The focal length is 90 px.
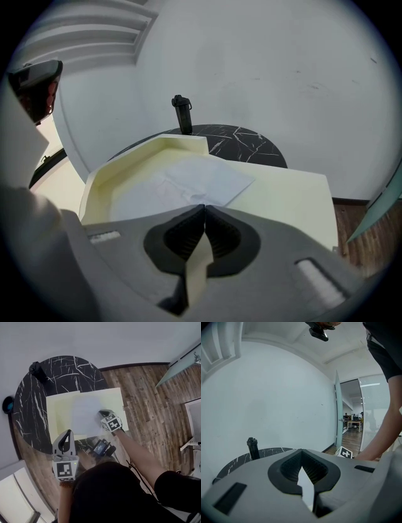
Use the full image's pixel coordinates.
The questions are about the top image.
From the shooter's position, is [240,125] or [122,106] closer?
[240,125]

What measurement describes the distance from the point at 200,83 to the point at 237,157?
714mm

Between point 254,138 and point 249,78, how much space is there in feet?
1.529

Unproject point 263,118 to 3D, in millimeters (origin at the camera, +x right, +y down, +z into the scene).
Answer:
(429, -282, 567)

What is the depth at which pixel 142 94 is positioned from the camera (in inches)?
37.33

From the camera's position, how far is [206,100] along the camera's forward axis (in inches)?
27.24

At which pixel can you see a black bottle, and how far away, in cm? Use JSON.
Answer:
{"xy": [183, 114], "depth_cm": 48.7}

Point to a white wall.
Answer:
(270, 69)

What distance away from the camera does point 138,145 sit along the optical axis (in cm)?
29.4

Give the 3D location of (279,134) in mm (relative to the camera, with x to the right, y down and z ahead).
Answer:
(553, -177, 561)

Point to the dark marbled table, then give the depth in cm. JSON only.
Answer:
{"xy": [246, 143], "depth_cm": 32.7}

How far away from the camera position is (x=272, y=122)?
1.806 ft

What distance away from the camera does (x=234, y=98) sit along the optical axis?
1.938 feet

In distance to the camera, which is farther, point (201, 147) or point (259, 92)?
point (259, 92)

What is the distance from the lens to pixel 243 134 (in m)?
0.415

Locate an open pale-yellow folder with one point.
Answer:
[286, 195]

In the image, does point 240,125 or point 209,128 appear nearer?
point 209,128

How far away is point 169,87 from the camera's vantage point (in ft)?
2.489

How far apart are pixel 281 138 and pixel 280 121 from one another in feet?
0.412

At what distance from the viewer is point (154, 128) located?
114.9 cm

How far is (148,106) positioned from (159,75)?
401 mm
